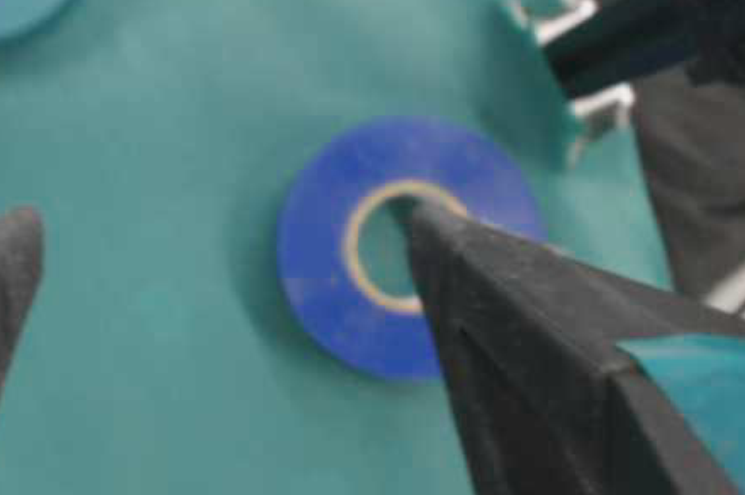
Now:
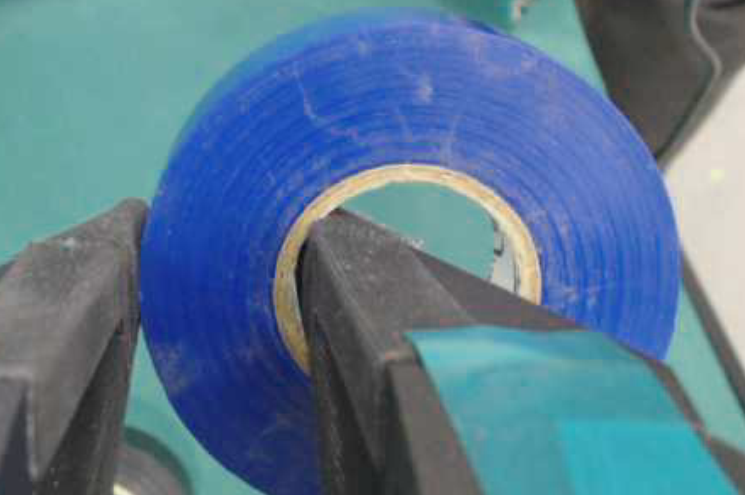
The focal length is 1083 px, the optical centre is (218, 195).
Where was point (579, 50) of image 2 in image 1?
[635, 202]
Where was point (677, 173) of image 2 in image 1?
hidden
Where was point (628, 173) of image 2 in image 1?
out of view
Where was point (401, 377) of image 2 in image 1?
on the gripper
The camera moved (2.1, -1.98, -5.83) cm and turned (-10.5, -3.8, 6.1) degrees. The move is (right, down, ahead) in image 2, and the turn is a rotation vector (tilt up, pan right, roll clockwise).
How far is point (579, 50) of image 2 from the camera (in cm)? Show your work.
In image 1: (635, 202)
Lens distortion: small
Without the rotation = (635, 202) rotated by (10.5, 3.8, -6.1) degrees = (717, -52)
Disparity in x = 717 - 579 = 138 px
Pixels from centre = 717 - 218 = 499 px
Depth = (focal length * move right - pixels from centre * move ahead) / disparity = (1083 * 2.1 - 499 * (-5.83)) / 138 = (2274.3 - (-2909.17)) / 138 = 5183.47 / 138 = 37.6 cm
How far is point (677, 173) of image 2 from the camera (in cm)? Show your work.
In image 1: hidden, so can't triangulate
Estimated depth ~ 38.3 cm
